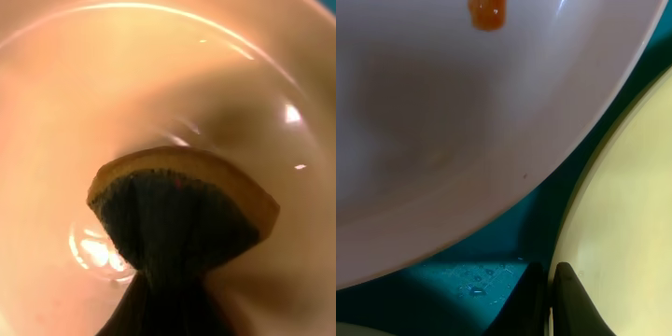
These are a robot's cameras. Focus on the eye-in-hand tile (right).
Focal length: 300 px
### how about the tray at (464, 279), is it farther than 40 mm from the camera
yes

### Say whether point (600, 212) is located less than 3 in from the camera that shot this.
no

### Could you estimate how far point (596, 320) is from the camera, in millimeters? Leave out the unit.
58

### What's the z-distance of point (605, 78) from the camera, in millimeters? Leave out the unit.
65

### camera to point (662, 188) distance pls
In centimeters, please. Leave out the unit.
9.6

